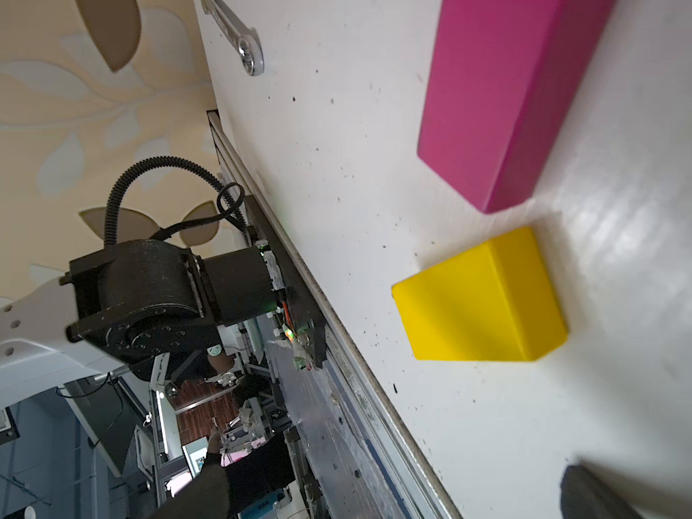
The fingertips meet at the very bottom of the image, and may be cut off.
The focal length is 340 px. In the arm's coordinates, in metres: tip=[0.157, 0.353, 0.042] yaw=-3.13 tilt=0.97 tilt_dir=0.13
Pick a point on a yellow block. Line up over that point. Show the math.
Yellow block: at (480, 309)
Where the gripper would land: (487, 421)
Error right in the image ~ 0.000 m
Error up in the image ~ 0.047 m
Image right, in the arm's axes = (cos(yaw), sin(yaw)) = (cos(-3.13), sin(-3.13)) = (-1.000, -0.012)
Image up, in the arm's axes = (-sin(yaw), cos(yaw)) = (0.012, -1.000)
Move = error right * image right + error up * image up = 0.000 * (-1.000, -0.012) + 0.047 * (0.012, -1.000) = (0.001, -0.047) m
New position = tip + move = (0.157, 0.353) + (0.001, -0.047) = (0.158, 0.306) m
Distance to move = sqrt(0.001**2 + (-0.047)**2) = 0.047 m
Lined up before moving (within 0.02 m)? 0.047 >= 0.02, so no
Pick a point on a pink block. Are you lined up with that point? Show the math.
Pink block: at (513, 49)
Where the gripper would land: (487, 421)
Error right in the image ~ -0.003 m
Error up in the image ~ 0.096 m
Image right, in the arm's axes = (cos(yaw), sin(yaw)) = (cos(-3.13), sin(-3.13)) = (-1.000, -0.012)
Image up, in the arm's axes = (-sin(yaw), cos(yaw)) = (0.012, -1.000)
Move = error right * image right + error up * image up = -0.003 * (-1.000, -0.012) + 0.096 * (0.012, -1.000) = (0.004, -0.096) m
New position = tip + move = (0.157, 0.353) + (0.004, -0.096) = (0.161, 0.257) m
Distance to move = sqrt(0.004**2 + (-0.096)**2) = 0.096 m
Lined up (within 0.02 m)? 0.096 >= 0.02, so no
